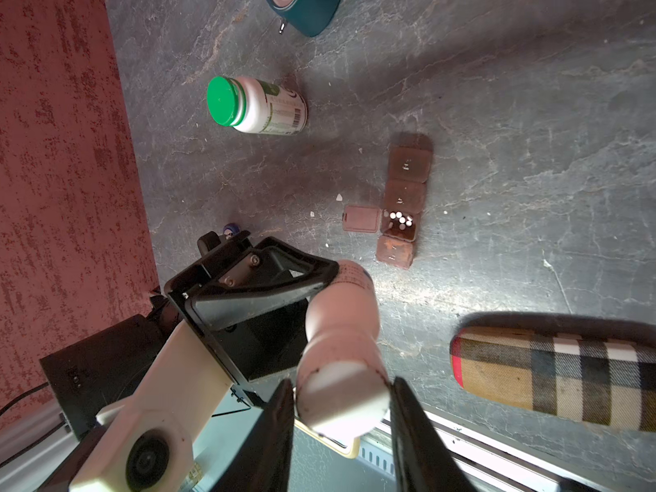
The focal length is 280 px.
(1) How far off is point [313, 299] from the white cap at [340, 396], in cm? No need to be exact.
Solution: Straight line: 5 cm.
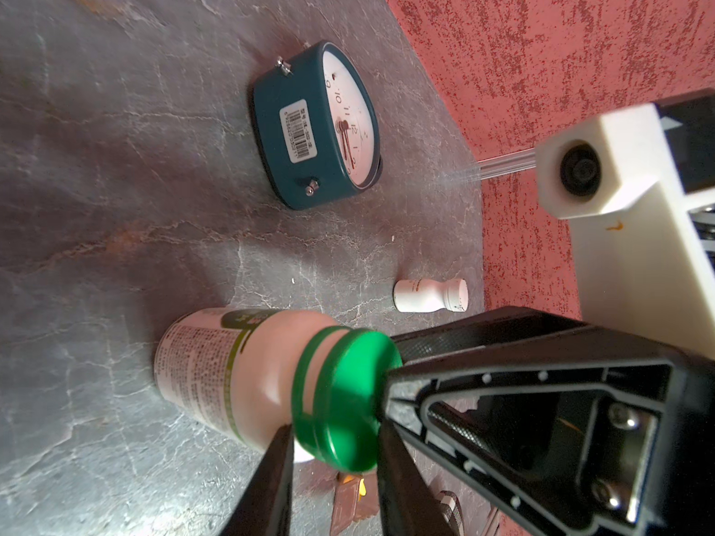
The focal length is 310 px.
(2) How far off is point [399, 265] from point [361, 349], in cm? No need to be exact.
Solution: Straight line: 28 cm.
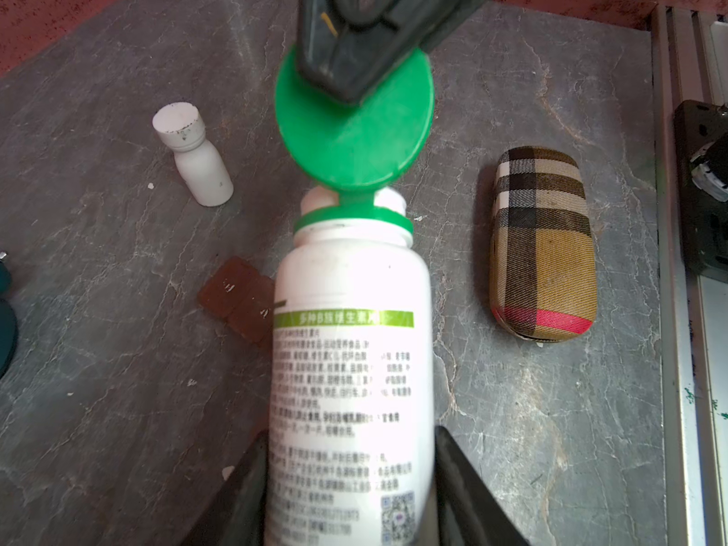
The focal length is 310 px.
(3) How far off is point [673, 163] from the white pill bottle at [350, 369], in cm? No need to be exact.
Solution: Straight line: 39 cm.
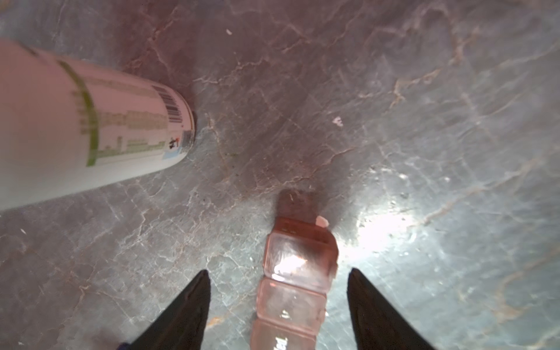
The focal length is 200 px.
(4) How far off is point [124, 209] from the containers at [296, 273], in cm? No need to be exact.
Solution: Straight line: 14 cm.
